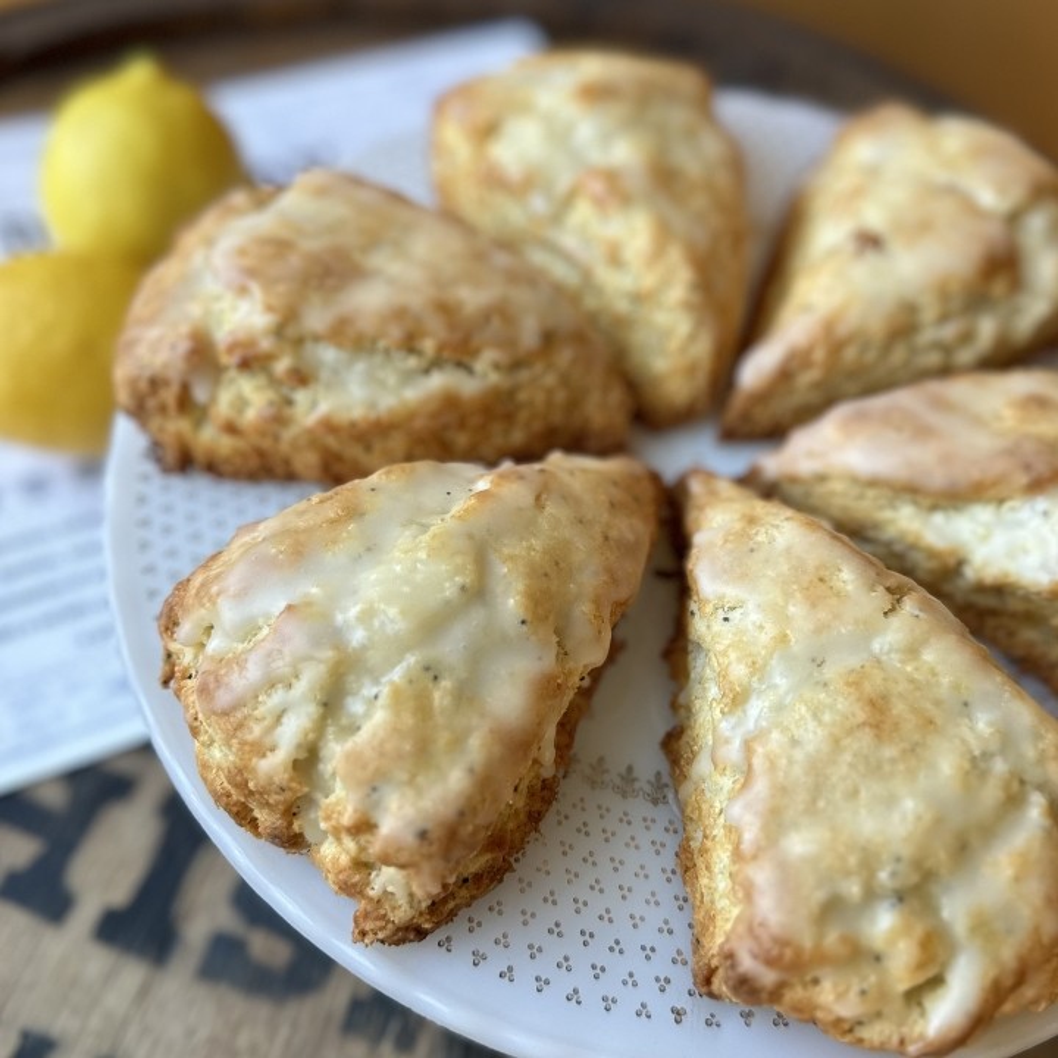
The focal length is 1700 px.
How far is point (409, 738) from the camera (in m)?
0.329
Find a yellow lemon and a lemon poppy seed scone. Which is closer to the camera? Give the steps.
Yellow lemon: pixel (132, 162), depth: about 45.8 cm
Lemon poppy seed scone: pixel (359, 341), depth: about 38.5 cm
Compare the depths: 38.5 < 45.8
Answer: lemon poppy seed scone
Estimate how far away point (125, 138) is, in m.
0.456
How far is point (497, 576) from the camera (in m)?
0.345
